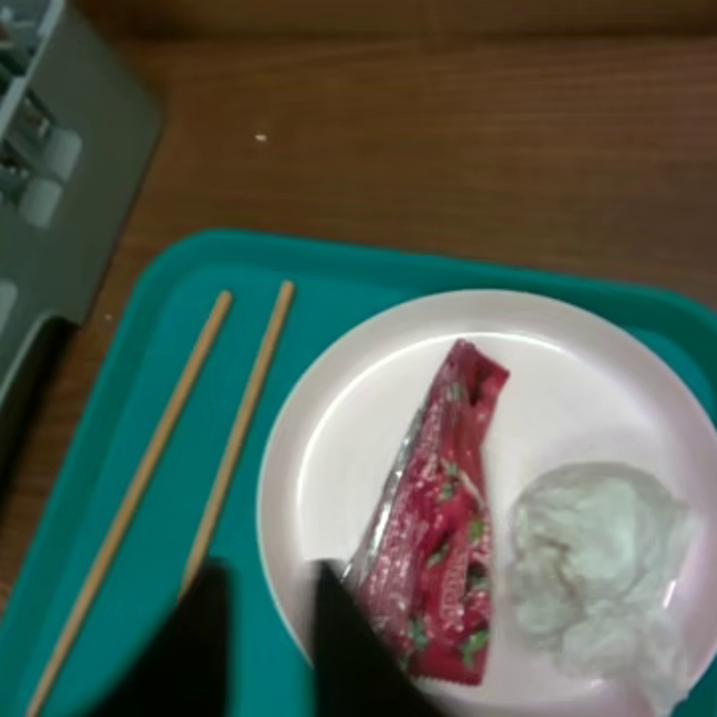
If the red wrapper at (417, 576) is the target, is a rightward correction in the camera view the wrong move? No
Which way should the camera pan to push the plate at (598, 405) out of the frame as quickly as possible: left or right? Left
